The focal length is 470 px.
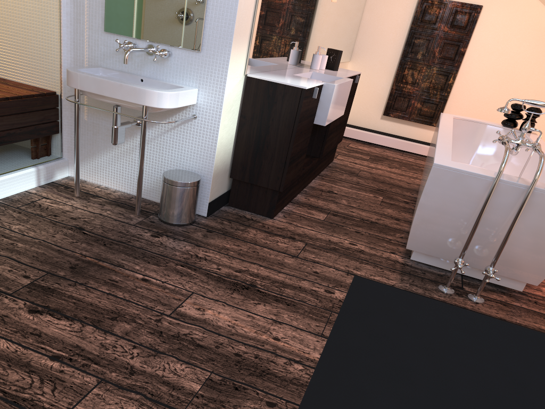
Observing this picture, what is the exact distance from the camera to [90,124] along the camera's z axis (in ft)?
9.63

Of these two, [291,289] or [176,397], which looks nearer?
[176,397]

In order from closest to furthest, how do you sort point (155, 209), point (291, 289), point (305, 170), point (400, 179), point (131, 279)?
1. point (131, 279)
2. point (291, 289)
3. point (155, 209)
4. point (305, 170)
5. point (400, 179)

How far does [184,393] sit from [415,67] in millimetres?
4807

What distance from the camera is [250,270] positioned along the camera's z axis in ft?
7.89

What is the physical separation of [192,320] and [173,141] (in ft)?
4.06

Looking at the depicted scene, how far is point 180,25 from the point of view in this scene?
2503 millimetres

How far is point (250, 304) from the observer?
2.13m

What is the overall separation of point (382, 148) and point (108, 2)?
12.0 ft

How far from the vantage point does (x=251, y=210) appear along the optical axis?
121 inches

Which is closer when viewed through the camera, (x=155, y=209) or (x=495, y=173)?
(x=495, y=173)

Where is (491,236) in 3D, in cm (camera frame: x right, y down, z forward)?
(115, 7, 247)

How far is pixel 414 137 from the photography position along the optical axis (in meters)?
5.65

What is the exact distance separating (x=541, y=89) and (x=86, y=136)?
4635 mm

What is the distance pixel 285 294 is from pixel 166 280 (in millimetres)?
561

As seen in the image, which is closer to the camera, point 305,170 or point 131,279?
point 131,279

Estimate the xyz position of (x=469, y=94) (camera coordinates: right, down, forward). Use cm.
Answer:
(221, -145, 529)

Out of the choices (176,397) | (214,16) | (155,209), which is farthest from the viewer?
(155,209)

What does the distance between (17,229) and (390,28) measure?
4.54m

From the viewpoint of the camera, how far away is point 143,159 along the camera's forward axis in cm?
253

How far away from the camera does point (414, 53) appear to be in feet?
17.4

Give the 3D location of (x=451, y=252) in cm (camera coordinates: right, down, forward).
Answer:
(100, 16, 264)

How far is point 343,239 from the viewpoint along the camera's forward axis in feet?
9.65
